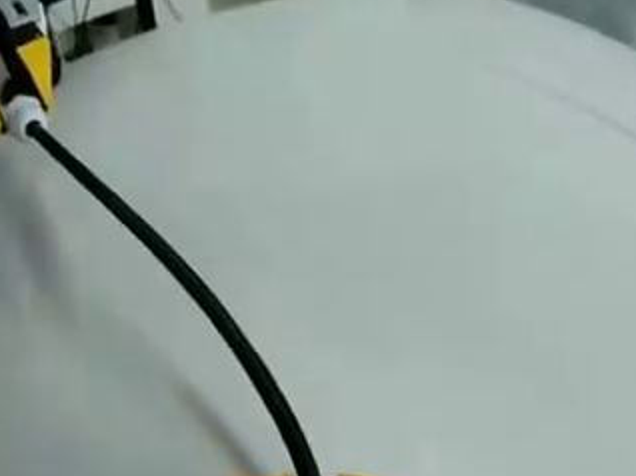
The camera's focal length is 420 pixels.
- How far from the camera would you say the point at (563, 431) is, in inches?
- I'd estimate 5.7 in.
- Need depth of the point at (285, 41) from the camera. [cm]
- 51.6 cm, roughly.
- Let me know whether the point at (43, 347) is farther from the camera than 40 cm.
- no
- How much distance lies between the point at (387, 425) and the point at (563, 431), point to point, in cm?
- That's roughly 7.8 cm.
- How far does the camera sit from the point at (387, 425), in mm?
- 153 mm.
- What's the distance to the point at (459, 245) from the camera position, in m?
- Somewhere near 0.227 m.
